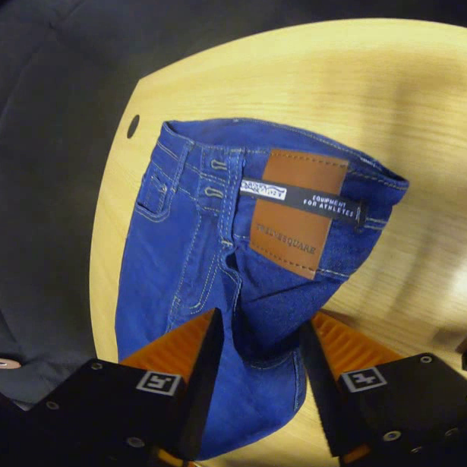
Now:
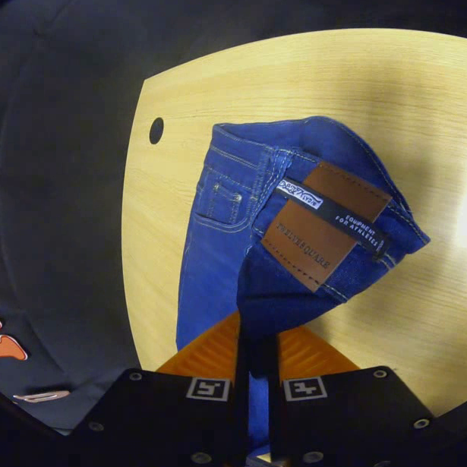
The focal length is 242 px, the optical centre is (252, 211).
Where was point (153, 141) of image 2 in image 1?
[129, 136]
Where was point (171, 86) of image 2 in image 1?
[154, 86]
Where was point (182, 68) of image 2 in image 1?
[166, 71]
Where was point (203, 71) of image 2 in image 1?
[179, 74]
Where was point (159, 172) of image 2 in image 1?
[127, 165]
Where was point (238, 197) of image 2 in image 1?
[164, 188]
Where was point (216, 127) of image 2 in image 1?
[164, 124]
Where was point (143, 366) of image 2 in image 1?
[98, 353]
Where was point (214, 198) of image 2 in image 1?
[150, 189]
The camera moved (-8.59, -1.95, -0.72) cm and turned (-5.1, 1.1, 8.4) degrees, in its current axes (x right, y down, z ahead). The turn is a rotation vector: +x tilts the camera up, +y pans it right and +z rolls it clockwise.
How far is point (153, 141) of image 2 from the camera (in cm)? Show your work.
Match in image 1: (129, 136)
Lens distortion: too large to triangulate
Estimated depth ~ 37.6 cm
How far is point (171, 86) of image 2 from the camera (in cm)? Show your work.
Match in image 1: (154, 86)
Lens distortion: too large to triangulate
Estimated depth ~ 34.0 cm
